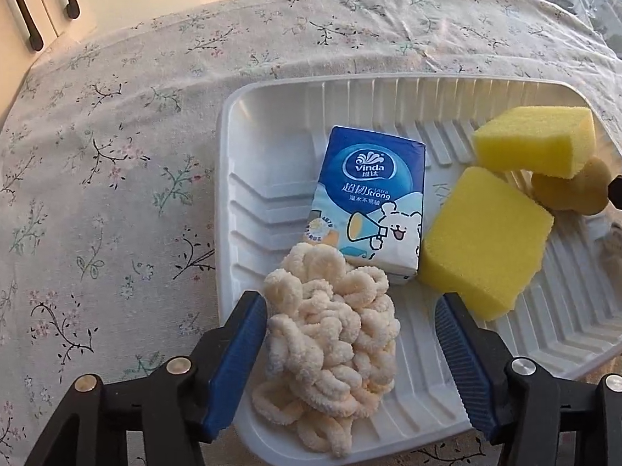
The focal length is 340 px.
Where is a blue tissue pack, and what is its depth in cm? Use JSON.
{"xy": [371, 203], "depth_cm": 15.5}
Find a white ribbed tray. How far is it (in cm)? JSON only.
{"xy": [253, 121], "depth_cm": 18.7}
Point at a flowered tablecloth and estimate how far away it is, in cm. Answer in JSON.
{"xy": [105, 126], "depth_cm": 20.1}
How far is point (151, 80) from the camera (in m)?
0.23
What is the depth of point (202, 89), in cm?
21.8
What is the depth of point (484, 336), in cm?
8.8
